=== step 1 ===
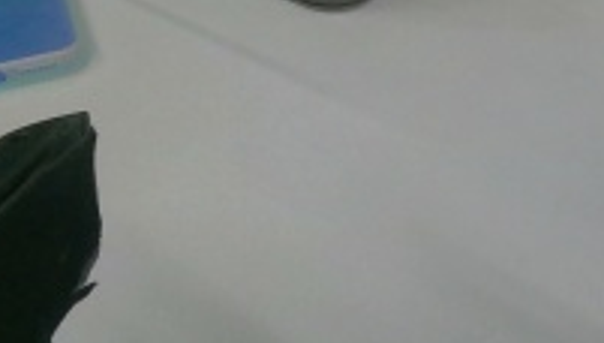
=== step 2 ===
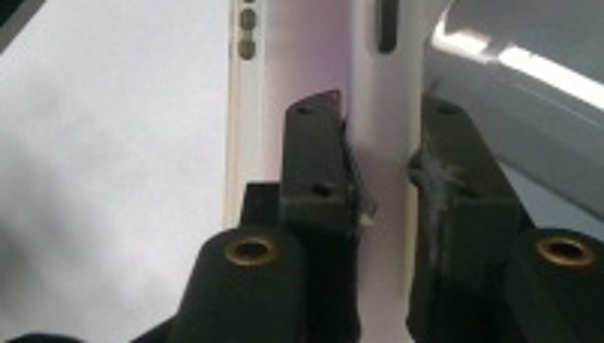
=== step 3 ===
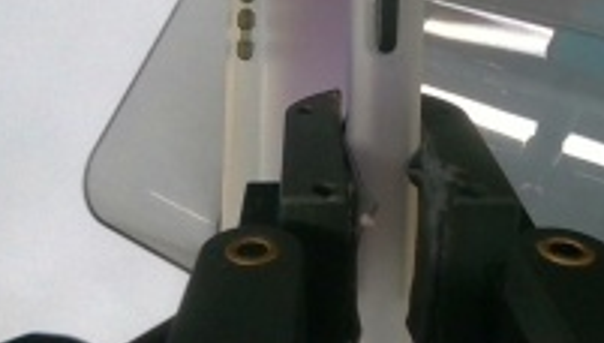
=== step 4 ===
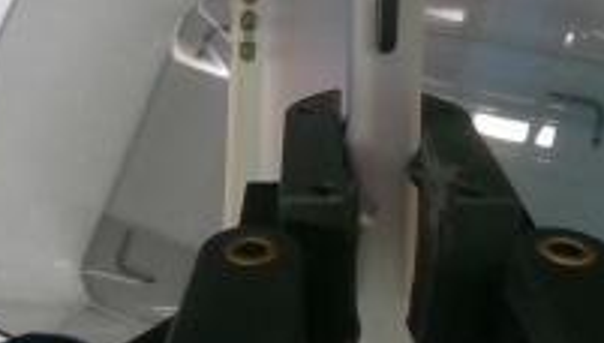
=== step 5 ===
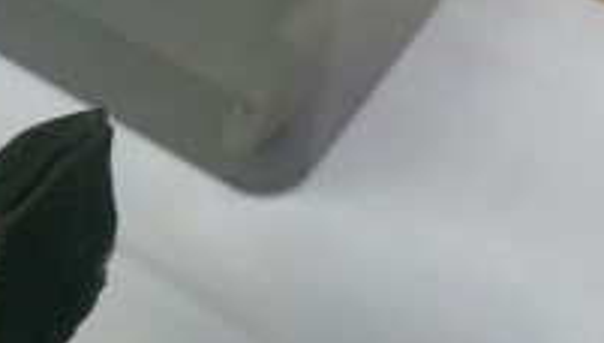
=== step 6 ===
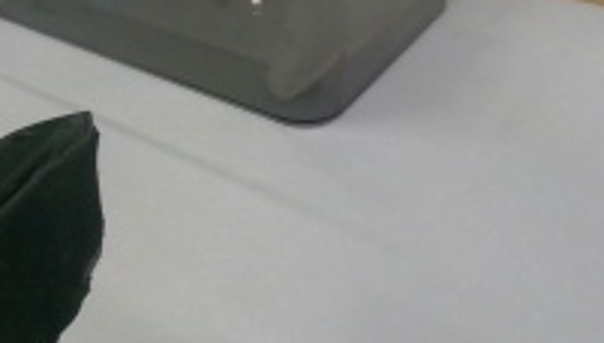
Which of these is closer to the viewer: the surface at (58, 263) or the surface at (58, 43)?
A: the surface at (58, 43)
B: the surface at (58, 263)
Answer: B
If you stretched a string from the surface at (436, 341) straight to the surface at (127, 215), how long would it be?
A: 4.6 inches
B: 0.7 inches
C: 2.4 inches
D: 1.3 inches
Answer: A
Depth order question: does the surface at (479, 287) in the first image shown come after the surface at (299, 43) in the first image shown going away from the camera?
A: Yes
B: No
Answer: B
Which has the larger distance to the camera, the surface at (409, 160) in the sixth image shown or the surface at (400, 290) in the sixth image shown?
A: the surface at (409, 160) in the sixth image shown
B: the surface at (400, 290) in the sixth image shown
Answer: A
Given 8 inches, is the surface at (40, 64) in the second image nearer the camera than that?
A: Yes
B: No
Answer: B
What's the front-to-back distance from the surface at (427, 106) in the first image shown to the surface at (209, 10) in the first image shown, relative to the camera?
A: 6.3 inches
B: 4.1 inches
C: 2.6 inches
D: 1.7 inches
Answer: D
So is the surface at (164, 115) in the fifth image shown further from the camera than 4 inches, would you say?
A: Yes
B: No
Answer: A
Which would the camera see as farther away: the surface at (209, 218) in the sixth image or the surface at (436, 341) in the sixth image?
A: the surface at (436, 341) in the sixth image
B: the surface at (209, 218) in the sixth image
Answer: B
